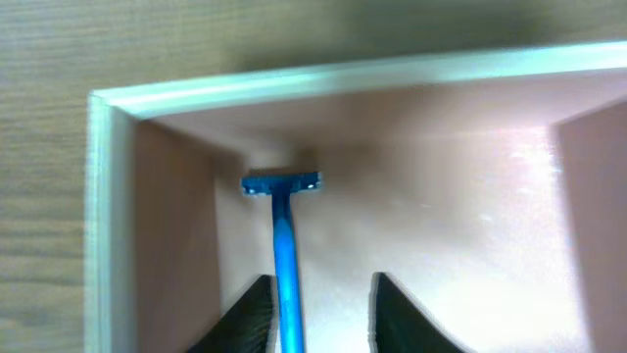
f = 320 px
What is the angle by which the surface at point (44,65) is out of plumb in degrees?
90

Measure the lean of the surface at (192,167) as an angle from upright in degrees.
1

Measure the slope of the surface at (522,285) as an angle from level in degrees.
1

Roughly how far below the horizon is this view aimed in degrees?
83

